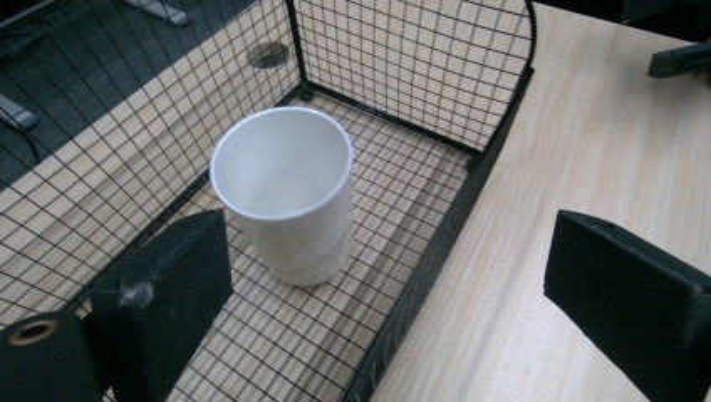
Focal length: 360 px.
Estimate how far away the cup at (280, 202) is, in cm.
22.7
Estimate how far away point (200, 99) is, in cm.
37.2
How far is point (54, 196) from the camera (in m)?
0.309
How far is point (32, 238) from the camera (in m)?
0.285
